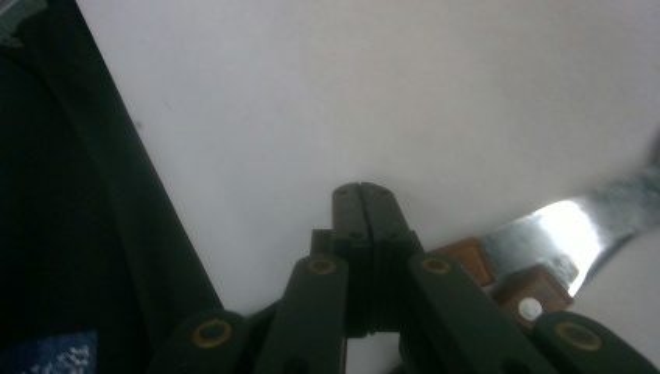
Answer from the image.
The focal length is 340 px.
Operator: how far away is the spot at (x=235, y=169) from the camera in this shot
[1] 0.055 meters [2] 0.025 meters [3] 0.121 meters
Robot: 3
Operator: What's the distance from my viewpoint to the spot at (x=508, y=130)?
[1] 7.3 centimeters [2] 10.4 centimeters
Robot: 2
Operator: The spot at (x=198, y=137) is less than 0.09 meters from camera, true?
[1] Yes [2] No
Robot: 2
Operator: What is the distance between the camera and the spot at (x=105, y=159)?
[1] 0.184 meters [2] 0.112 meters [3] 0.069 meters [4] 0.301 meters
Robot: 1
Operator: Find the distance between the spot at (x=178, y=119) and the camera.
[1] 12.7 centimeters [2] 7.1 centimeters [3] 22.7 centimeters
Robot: 1
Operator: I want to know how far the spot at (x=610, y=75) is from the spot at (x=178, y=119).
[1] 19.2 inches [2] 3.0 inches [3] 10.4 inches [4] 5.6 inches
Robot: 4
